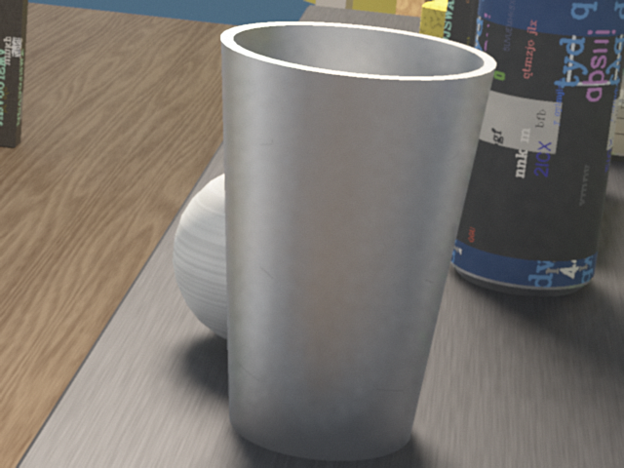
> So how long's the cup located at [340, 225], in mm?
Best guess, 123 mm.
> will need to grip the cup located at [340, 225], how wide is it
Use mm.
Close to 62 mm.
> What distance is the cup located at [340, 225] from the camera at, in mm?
The camera is 484 mm from the cup located at [340, 225].
